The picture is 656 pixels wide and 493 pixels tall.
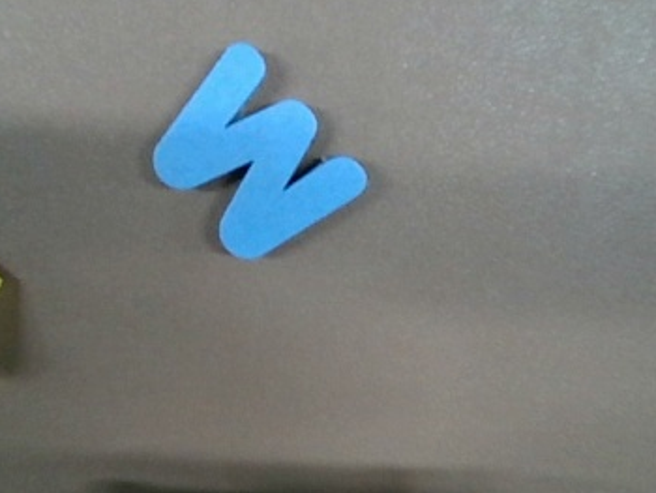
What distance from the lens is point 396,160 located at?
0.503ft

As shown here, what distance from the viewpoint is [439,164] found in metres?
0.154

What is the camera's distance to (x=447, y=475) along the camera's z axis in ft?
0.539

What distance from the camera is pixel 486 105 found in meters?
0.152

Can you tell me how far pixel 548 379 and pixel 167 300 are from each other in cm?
8.5

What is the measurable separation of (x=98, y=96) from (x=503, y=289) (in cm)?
9.5

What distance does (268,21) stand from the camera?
0.148 metres

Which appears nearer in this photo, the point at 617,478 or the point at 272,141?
the point at 272,141

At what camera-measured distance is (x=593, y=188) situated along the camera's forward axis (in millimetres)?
155

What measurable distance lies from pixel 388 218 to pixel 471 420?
0.162 ft

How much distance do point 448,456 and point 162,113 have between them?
98 millimetres

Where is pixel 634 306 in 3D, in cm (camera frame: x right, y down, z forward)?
(6.6, 1.3, 15.9)

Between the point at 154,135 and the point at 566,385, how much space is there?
105 mm

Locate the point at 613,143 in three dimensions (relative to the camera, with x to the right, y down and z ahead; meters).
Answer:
(0.060, -0.021, 0.154)

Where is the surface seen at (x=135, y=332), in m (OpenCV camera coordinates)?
(-0.042, 0.019, 0.158)

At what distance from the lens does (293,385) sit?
160mm

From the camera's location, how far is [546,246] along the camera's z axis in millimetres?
157

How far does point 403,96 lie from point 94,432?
0.100m

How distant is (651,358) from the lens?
161mm
